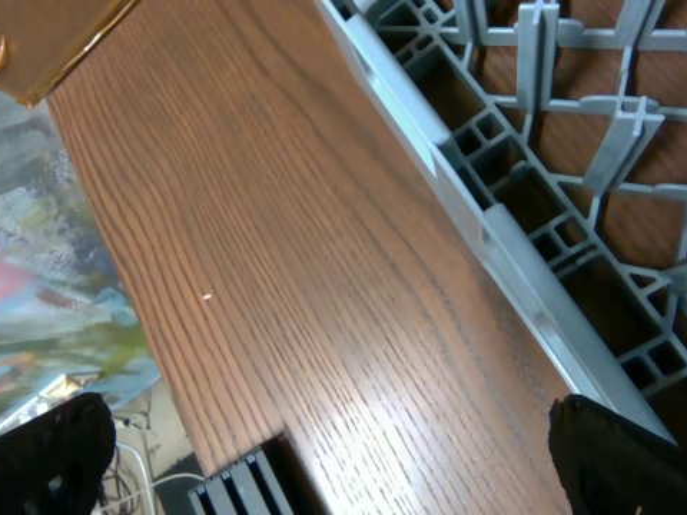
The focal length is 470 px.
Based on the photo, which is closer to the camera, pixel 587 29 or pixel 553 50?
pixel 553 50

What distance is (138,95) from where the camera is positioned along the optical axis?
361mm

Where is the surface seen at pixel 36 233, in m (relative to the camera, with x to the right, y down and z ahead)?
(-0.388, -0.030, 0.570)

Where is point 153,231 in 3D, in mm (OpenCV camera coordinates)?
(-139, -19, 335)

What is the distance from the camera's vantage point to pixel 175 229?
32.8cm

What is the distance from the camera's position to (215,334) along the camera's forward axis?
0.998 feet

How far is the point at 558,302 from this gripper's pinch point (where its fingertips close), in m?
0.09

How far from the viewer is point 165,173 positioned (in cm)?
33.9

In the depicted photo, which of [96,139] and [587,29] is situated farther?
[96,139]

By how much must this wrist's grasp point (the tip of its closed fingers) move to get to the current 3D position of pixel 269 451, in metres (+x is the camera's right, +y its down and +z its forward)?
(-0.038, 0.078, 0.172)

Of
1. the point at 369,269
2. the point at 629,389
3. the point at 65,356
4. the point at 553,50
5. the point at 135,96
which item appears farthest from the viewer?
the point at 65,356

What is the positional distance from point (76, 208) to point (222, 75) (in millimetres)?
350

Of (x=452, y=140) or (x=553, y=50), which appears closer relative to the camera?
(x=452, y=140)

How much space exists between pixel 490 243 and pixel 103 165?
320 millimetres

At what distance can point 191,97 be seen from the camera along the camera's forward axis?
1.118 feet

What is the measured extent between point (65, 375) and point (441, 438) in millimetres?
977

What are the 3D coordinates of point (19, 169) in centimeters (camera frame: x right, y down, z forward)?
(-34.3, -9.3, 47.6)

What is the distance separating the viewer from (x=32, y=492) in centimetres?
7.2

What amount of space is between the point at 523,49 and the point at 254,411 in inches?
9.49

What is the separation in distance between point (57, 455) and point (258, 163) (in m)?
0.25

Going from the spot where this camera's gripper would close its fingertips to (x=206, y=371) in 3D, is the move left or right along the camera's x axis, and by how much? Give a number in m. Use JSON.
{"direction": "left", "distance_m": 0.086}

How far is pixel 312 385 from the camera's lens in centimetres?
27.5

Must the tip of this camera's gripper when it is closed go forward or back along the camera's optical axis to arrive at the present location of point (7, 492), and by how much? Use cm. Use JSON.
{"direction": "back", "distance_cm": 2.9}

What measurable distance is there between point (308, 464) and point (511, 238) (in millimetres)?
188

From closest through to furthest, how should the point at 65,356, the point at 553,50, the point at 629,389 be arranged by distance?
the point at 629,389
the point at 553,50
the point at 65,356

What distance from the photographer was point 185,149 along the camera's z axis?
13.21 inches

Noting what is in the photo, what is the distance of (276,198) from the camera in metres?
0.30
